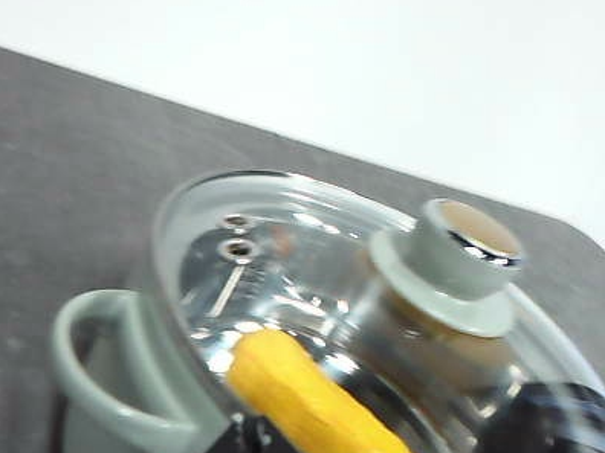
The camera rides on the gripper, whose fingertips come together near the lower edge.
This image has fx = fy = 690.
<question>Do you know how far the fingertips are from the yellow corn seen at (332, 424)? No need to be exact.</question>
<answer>8 inches</answer>
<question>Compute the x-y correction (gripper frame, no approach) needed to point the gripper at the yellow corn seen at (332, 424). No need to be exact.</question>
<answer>Right: 1 inch, down: 4 inches</answer>
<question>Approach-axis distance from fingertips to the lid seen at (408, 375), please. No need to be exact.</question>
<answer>9 inches</answer>
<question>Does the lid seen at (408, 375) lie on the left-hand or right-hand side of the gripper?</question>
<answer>Right</answer>
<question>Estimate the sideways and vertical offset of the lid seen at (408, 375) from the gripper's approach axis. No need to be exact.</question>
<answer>Right: 3 inches and down: 4 inches</answer>
